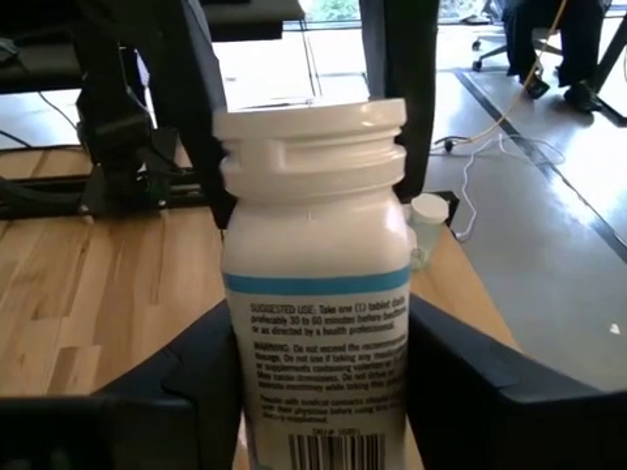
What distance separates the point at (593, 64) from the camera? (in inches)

The estimated depth of the point at (593, 64) from the camera is 103.6 inches.

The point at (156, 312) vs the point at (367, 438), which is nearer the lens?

Of the two, the point at (156, 312) and the point at (367, 438), the one nearest the camera is the point at (367, 438).

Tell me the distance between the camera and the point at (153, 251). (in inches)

The depth of the point at (153, 251) is 21.2 inches.

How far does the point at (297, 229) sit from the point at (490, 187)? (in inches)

The 3D distance between the point at (490, 187) and the point at (297, 229) comes to 84.8 inches.

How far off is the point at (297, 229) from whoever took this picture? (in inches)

The range from the camera to the point at (297, 229) is 2.9 inches.

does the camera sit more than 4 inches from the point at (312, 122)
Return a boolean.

false

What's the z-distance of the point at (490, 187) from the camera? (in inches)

In this image, the depth of the point at (490, 187) is roughly 80.8 inches.

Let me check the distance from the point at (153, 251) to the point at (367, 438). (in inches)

The actual distance between the point at (153, 251) and the point at (367, 438) is close to 20.0 inches.

